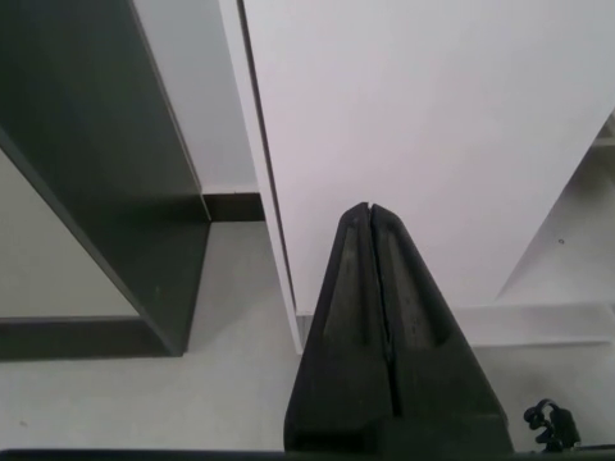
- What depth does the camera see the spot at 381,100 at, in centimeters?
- 29.7 centimeters, roughly.
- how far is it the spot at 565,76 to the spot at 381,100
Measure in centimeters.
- It comes to 12.9 centimeters.
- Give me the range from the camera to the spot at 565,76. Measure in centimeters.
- Somewhere near 27.9 centimeters.
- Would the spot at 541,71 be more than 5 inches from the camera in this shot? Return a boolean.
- True
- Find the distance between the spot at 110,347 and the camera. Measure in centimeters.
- The camera is 66.8 centimeters from the spot at 110,347.
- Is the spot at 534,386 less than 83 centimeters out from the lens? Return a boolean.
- True
